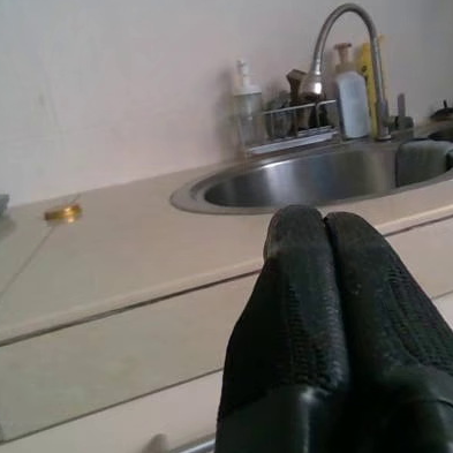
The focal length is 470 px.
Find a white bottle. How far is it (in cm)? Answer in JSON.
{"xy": [349, 82], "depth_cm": 92.6}
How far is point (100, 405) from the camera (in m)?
0.34
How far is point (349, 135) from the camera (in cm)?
94.4
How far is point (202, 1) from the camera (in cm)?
87.5
